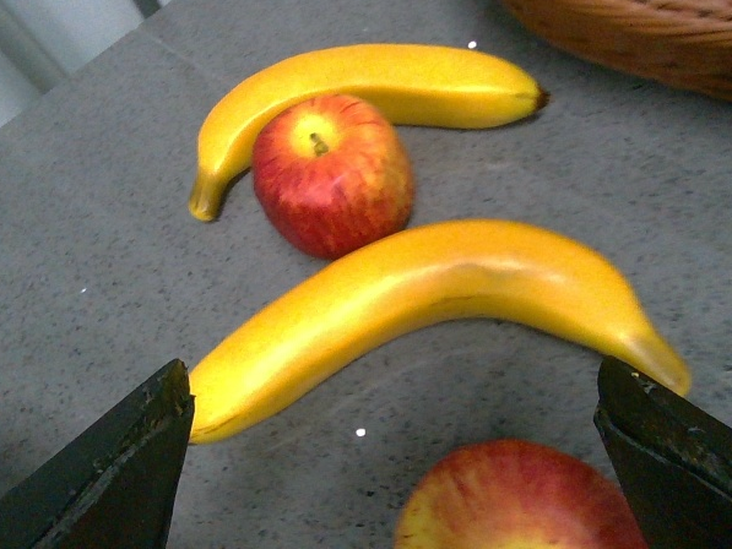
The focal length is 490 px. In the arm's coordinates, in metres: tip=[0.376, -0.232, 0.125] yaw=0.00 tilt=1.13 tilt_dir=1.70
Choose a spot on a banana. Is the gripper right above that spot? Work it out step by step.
Banana: at (507, 270)
Where the gripper would land: (427, 469)
Error right in the image ≈ 0.039 m
Error up in the image ≈ 0.062 m
Image right, in the arm's axes = (cos(yaw), sin(yaw)) = (cos(0.00), sin(0.00)) = (1.000, 0.000)
Image up, in the arm's axes = (-sin(yaw), cos(yaw)) = (0.000, 1.000)
Move = error right × image right + error up × image up = 0.039 × (1.000, 0.000) + 0.062 × (0.000, 1.000) = (0.039, 0.062) m
Goal = tip + move = (0.376, -0.232) + (0.039, 0.062) = (0.415, -0.170) m
Length of the move = √(0.039² + 0.062²) = 0.073 m
Lined up (within 0.02 m)? 0.073 ≥ 0.02, so no
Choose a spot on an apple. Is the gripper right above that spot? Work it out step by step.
Apple: at (332, 174)
Where the gripper would land: (427, 469)
Error right in the image ≈ -0.022 m
Error up in the image ≈ 0.097 m
Image right, in the arm's axes = (cos(yaw), sin(yaw)) = (cos(0.00), sin(0.00)) = (1.000, 0.000)
Image up, in the arm's axes = (-sin(yaw), cos(yaw)) = (0.000, 1.000)
Move = error right × image right + error up × image up = -0.022 × (1.000, 0.000) + 0.097 × (0.000, 1.000) = (-0.022, 0.097) m
Goal = tip + move = (0.376, -0.232) + (-0.022, 0.097) = (0.354, -0.135) m
Length of the move = √((-0.022)² + 0.097²) = 0.099 m
Lined up (within 0.02 m)? 0.099 ≥ 0.02, so no
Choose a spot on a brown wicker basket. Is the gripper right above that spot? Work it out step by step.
Brown wicker basket: at (649, 18)
Where the gripper would land: (427, 469)
Error right in the image ≈ 0.111 m
Error up in the image ≈ 0.158 m
Image right, in the arm's axes = (cos(yaw), sin(yaw)) = (cos(0.00), sin(0.00)) = (1.000, 0.000)
Image up, in the arm's axes = (-sin(yaw), cos(yaw)) = (0.000, 1.000)
Move = error right × image right + error up × image up = 0.111 × (1.000, 0.000) + 0.158 × (0.000, 1.000) = (0.111, 0.158) m
Goal = tip + move = (0.376, -0.232) + (0.111, 0.158) = (0.487, -0.074) m
Length of the move = √(0.111² + 0.158²) = 0.193 m
Lined up (within 0.02 m)? 0.193 ≥ 0.02, so no
